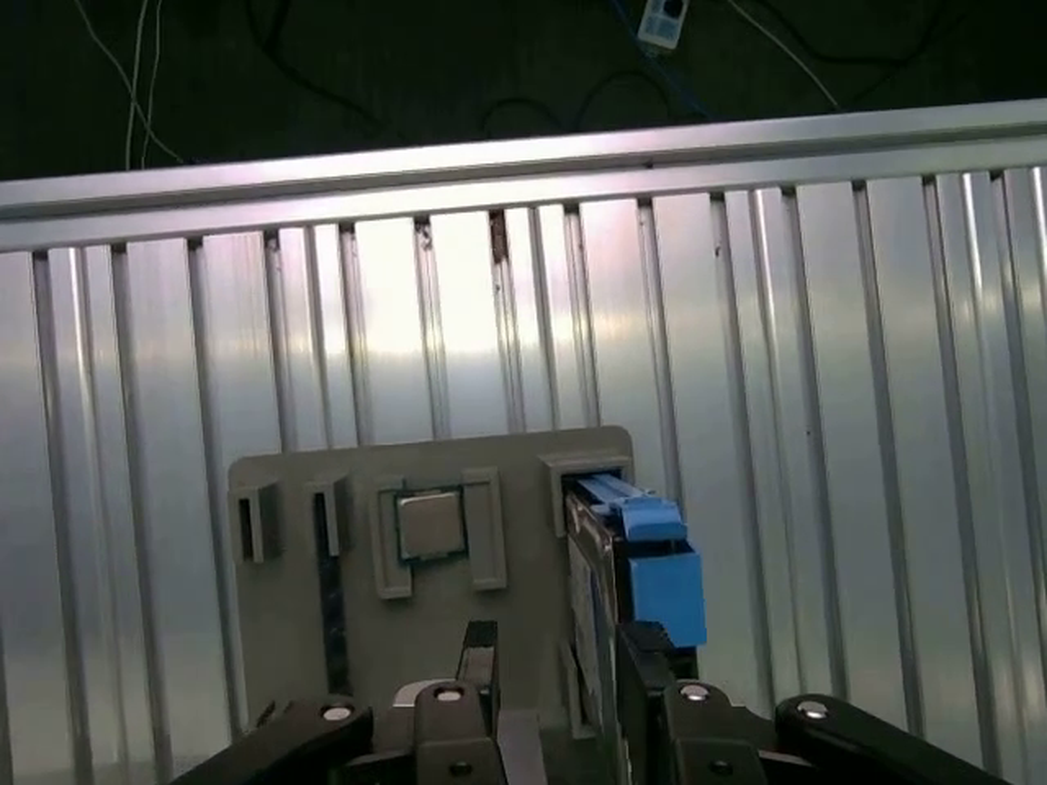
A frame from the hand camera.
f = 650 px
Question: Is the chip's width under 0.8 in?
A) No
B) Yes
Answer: A

